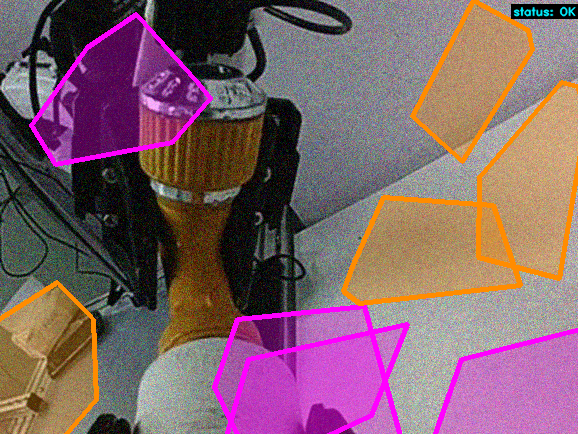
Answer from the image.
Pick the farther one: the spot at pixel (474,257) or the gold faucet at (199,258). spot at pixel (474,257)
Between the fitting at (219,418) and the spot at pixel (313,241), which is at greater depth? spot at pixel (313,241)
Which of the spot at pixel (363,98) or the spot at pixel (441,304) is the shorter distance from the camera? spot at pixel (441,304)
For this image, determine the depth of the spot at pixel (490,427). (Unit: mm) 372
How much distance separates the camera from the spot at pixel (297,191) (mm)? 749
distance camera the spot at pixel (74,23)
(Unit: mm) 232
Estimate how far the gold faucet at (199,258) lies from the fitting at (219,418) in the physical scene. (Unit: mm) 67
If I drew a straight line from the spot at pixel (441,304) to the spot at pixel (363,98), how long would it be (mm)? 305
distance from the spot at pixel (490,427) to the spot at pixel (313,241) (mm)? 402
